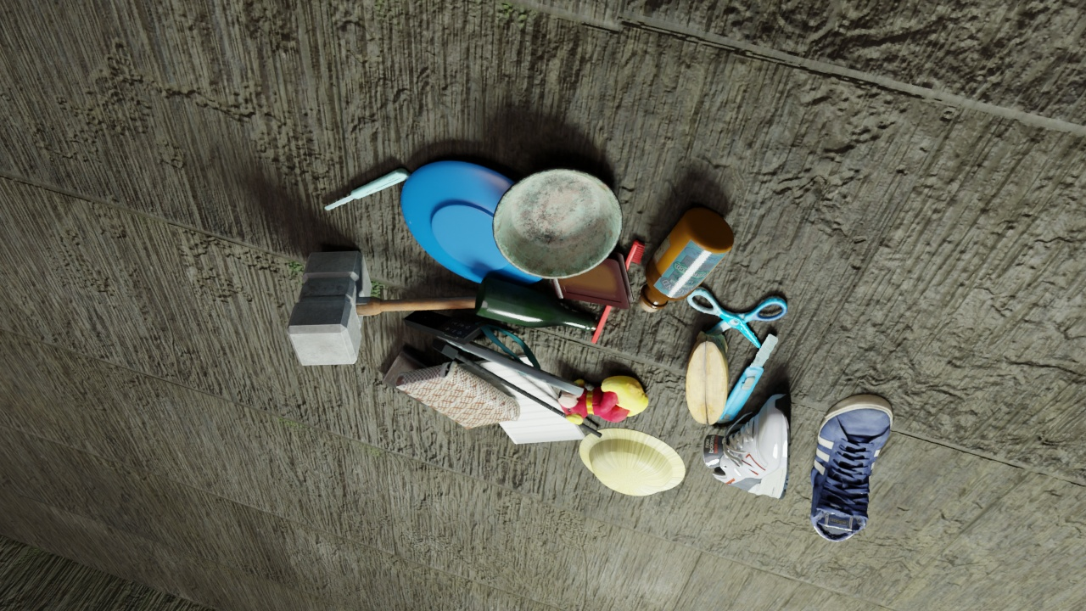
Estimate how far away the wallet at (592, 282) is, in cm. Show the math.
Opposite edges: (553, 281), (627, 281)
Real size across the view ≈ 10.0 cm
Apparent size = 627 - 553 = 74 px
Focal length ≈ 780 px
Depth = focal length × real size / apparent size = 780 × 10.0 / 74 = 105.4 cm
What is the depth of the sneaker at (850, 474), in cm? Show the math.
Opposite edges: (865, 393), (826, 539)
Real size across the view ≈ 21.5 cm
Apparent size = √((865 - 826)² + (539 - 393)²) = 151 px
Depth = focal length × real size / apparent size = 780 × 21.5 / 151 = 111.1 cm
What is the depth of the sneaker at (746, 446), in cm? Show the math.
Opposite edges: (777, 393), (777, 498)
Real size across the view ≈ 15.7 cm
Apparent size = 498 - 393 = 105 px
Depth = focal length × real size / apparent size = 780 × 15.7 / 105 = 116.6 cm
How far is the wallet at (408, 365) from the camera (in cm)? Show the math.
Opposite edges: (383, 384), (422, 353)
Real size across the view ≈ 8.5 cm
Apparent size = √((422 - 383)² + (384 - 353)²) = 50 px
Depth = focal length × real size / apparent size = 780 × 8.5 / 50 = 132.6 cm
